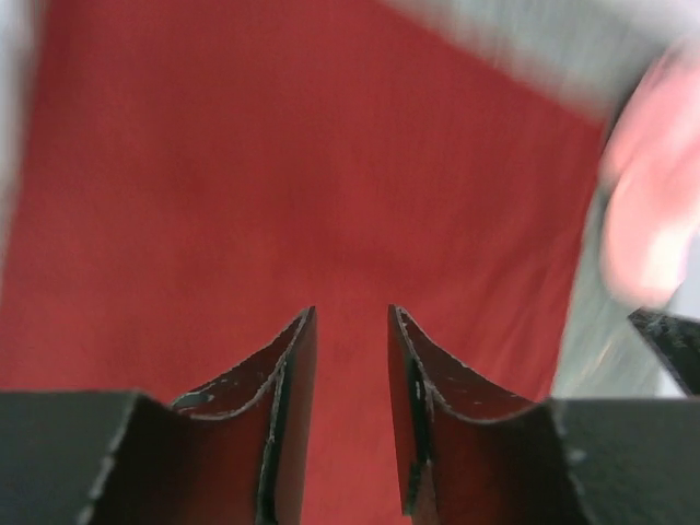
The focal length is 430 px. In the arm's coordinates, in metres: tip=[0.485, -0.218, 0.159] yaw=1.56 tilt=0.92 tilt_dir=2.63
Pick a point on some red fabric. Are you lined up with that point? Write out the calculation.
Red fabric: at (242, 163)
Where the gripper would land if lowered vertically: (233, 274)
Offset right in the picture ≈ 0.007 m
Offset up in the picture ≈ 0.069 m
Picture right, in the arm's axes = (cos(yaw), sin(yaw)) = (cos(1.56), sin(1.56)) = (0.011, 1.000)
Picture up, in the arm's axes = (-sin(yaw), cos(yaw)) = (-1.000, 0.011)
Move = offset right · picture right + offset up · picture up = 0.007 · (0.011, 1.000) + 0.069 · (-1.000, 0.011) = (-0.069, 0.008) m
Target = tip + move = (0.485, -0.218) + (-0.069, 0.008) = (0.416, -0.210) m
Distance to move = √((-0.069)² + 0.008²) = 0.069 m
Lined up (within 0.02 m)? 0.069 ≥ 0.02, so no
